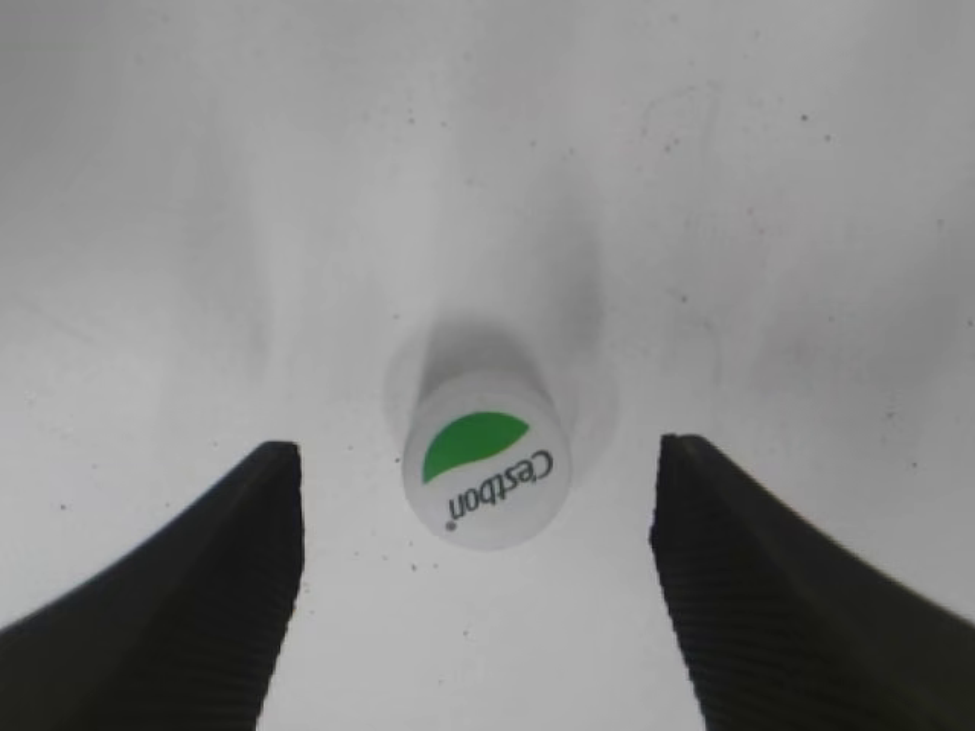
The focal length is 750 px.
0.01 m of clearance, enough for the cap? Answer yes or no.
No.

